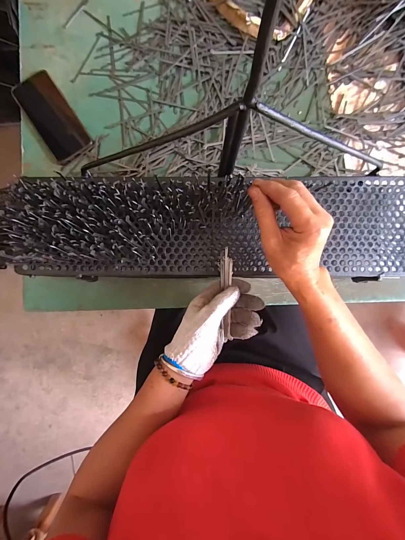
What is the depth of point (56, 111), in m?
0.45
